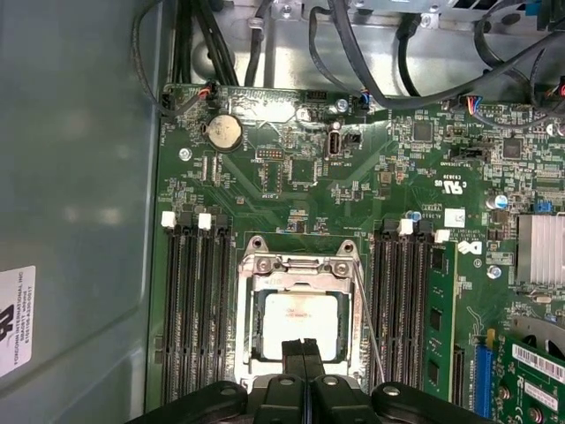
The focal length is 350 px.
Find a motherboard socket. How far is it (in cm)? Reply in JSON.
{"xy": [299, 266], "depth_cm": 20.8}
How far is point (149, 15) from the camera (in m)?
0.190
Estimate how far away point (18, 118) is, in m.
0.100
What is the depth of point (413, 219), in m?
0.208
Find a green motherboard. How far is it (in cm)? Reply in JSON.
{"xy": [291, 169], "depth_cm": 21.5}
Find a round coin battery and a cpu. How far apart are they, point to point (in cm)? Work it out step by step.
Round coin battery: pixel (222, 132), depth ≈ 20.9 cm
Cpu: pixel (300, 324), depth ≈ 20.4 cm
Offset across the image ≈ 12.2 cm
Depth offset = 20.9 - 20.4 = 0.5 cm
Total distance = √(offset across the image² + depth offset²) = √(12.2² + 0.5²) = 12.2 cm
